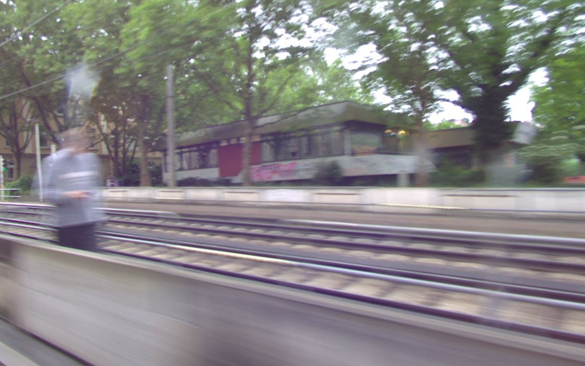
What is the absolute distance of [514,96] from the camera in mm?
27550

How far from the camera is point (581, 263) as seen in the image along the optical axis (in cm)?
689

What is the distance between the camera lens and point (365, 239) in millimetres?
10138

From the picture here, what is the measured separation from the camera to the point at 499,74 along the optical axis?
27240 millimetres

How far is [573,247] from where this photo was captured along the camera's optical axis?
824 centimetres

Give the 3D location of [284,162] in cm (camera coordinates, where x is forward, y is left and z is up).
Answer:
(3189, 64, 149)

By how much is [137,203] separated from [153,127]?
103 feet

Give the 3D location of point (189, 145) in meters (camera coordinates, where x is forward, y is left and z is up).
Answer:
(36.48, 8.99, 3.14)

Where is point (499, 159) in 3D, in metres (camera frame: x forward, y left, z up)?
(27.67, -12.47, 1.37)

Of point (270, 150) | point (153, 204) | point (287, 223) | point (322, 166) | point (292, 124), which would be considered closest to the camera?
point (153, 204)

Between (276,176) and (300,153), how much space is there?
25.4 ft

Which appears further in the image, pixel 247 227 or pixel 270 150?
pixel 270 150

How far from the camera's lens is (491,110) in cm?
2748

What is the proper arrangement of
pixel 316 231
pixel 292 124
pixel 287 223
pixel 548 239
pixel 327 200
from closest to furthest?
pixel 548 239 → pixel 316 231 → pixel 287 223 → pixel 327 200 → pixel 292 124

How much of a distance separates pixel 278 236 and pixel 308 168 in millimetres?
18887

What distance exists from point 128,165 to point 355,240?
5006cm

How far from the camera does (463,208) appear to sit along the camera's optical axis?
1221 cm

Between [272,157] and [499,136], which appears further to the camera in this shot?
[272,157]

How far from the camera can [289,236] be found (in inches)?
388

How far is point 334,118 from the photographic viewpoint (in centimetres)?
2465

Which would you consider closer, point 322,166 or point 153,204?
point 153,204

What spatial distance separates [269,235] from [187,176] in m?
29.3

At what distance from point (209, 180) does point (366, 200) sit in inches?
962
